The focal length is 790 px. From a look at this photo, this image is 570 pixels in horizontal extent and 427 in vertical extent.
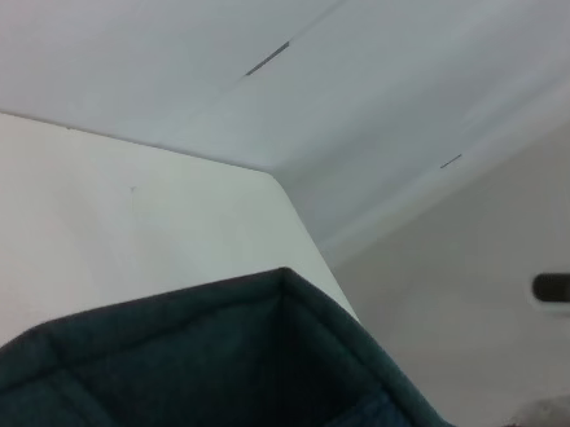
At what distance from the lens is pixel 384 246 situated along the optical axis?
174.1 cm

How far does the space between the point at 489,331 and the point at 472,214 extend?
0.825 feet

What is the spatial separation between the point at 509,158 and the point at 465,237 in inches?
7.40

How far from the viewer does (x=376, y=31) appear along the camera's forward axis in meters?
0.693

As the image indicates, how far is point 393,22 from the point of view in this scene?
693 mm

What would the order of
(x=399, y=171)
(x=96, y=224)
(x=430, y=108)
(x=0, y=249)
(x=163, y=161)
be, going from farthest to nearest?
(x=399, y=171) > (x=430, y=108) > (x=163, y=161) > (x=96, y=224) > (x=0, y=249)

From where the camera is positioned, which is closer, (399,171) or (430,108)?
(430,108)

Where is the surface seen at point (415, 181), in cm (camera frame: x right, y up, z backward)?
(22.4, 5.5, -136.0)

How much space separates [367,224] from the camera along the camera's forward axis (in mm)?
1501

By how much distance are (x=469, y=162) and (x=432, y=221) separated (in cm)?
27.7

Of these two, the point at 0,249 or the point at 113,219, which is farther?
the point at 113,219

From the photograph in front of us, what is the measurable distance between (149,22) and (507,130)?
0.984 metres

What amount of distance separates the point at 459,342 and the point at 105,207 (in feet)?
4.173

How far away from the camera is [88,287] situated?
480 mm

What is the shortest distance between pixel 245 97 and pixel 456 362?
1.172 meters

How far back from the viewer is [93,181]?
55.7 cm

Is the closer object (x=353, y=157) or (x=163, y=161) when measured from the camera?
(x=163, y=161)

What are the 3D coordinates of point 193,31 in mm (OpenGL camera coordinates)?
(-62, 123, -538)

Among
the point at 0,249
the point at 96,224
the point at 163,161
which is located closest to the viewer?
the point at 0,249

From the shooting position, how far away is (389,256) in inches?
68.40

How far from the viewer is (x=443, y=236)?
5.567 feet

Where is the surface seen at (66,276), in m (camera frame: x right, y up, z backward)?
(-0.129, -0.037, -0.468)

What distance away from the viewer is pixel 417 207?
1.609 meters
